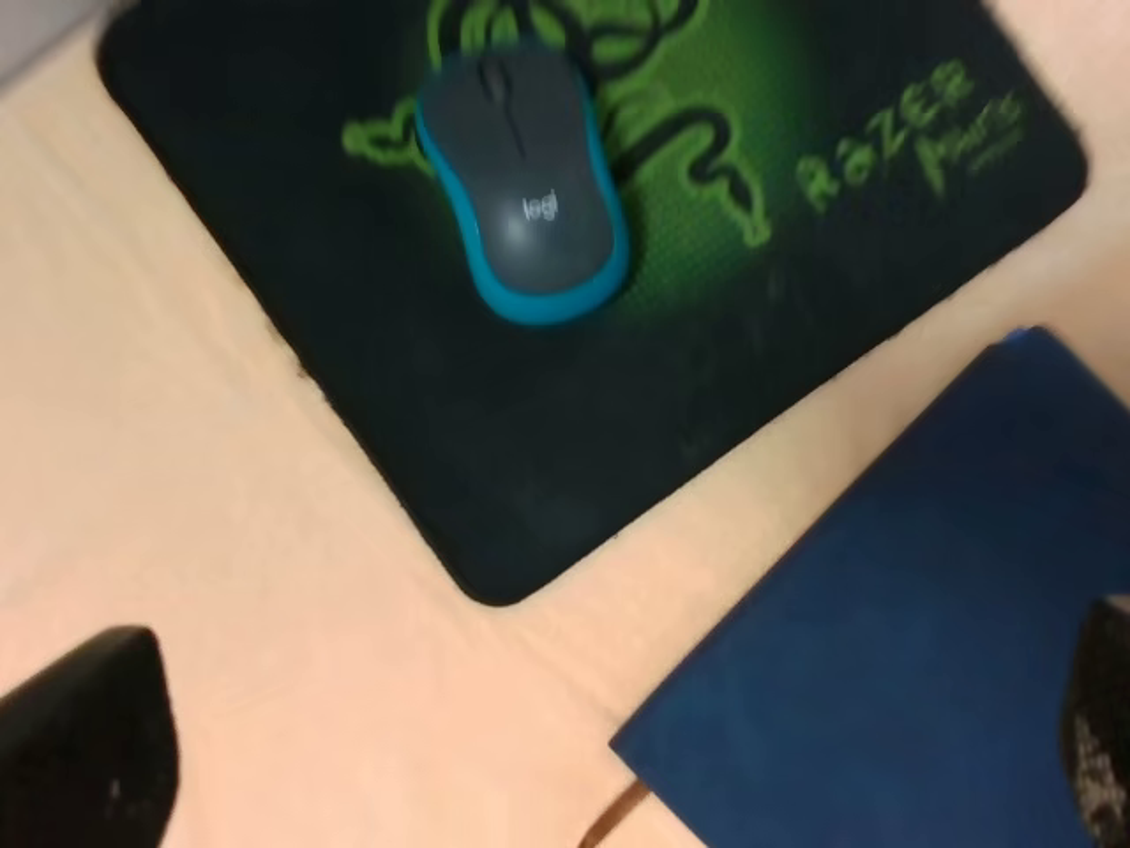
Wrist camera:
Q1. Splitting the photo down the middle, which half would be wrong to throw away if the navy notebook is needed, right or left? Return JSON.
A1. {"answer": "right"}

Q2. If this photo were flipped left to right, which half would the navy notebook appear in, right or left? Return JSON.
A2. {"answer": "left"}

